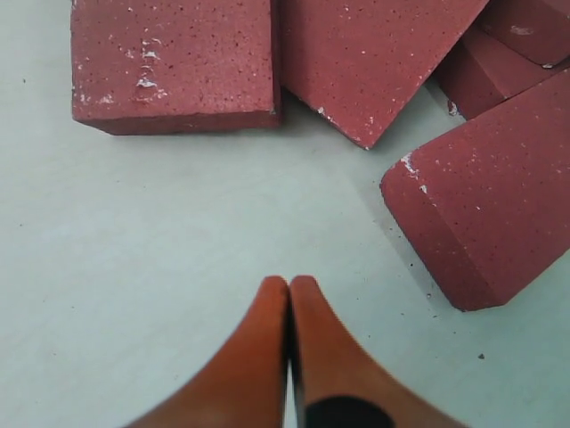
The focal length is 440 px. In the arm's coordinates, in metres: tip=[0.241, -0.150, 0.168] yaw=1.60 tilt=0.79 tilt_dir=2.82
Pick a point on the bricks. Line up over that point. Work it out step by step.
Bricks: pixel (174, 58)
Going straight down, the gripper lands at: (192, 343)
Gap right in the image ≈ -0.034 m
Gap up in the image ≈ 0.153 m
Image right, in the arm's axes = (cos(yaw), sin(yaw)) = (cos(1.60), sin(1.60)) = (-0.029, 1.000)
Image up, in the arm's axes = (-sin(yaw), cos(yaw)) = (-1.000, -0.029)
Move = gap right · image right + gap up · image up = -0.034 · (-0.029, 1.000) + 0.153 · (-1.000, -0.029) = (-0.152, -0.038) m
Target = tip + move = (0.241, -0.150) + (-0.152, -0.038) = (0.089, -0.188) m
Length of the move = √((-0.152)² + (-0.038)²) = 0.157 m
Lined up already (within 0.02 m)? 0.157 ≥ 0.02, so no
